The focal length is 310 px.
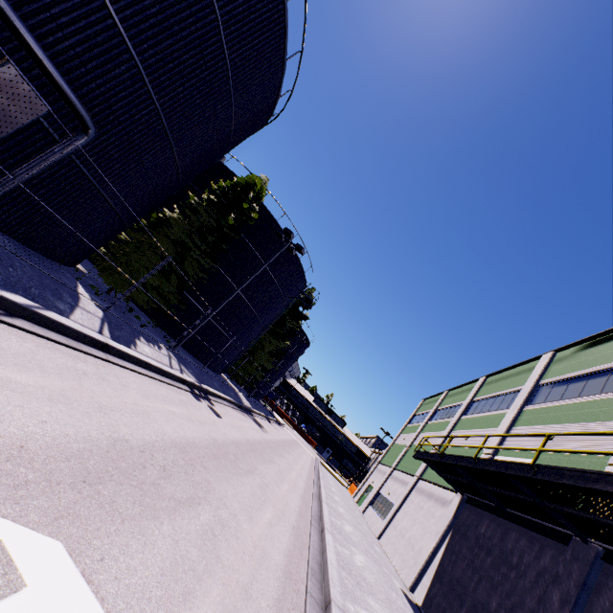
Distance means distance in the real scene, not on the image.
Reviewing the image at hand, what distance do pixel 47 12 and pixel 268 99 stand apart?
8.84 meters

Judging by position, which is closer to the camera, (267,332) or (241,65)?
(241,65)

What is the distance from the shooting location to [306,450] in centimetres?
4544

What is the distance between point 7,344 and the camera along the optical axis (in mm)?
4605

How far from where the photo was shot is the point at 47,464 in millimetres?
3301

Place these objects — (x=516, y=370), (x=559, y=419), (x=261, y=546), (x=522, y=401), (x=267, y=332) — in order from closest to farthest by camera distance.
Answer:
(x=261, y=546) < (x=559, y=419) < (x=522, y=401) < (x=516, y=370) < (x=267, y=332)

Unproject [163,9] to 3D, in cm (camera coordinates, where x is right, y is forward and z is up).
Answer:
(-401, 859, 833)

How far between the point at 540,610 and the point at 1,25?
1944 cm

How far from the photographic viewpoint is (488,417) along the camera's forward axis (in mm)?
20188

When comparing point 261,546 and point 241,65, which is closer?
point 261,546

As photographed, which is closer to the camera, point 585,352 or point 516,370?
point 585,352

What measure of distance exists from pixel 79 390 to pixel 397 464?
31513mm

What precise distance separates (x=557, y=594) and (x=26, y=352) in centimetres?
1355

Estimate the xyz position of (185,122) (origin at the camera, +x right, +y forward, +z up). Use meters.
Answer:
(-4.48, 11.33, 6.81)

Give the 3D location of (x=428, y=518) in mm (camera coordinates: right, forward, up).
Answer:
(6979, 17516, -12124)

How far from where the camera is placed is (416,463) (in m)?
26.0

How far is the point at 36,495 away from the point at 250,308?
23565mm

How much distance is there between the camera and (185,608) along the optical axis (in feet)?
10.4

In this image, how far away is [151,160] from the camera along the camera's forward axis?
37.4 ft

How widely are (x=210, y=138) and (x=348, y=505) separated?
28212 mm

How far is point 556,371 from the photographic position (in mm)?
16734

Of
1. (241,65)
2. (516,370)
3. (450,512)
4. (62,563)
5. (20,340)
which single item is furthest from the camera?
(516,370)

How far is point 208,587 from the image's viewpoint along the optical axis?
372cm
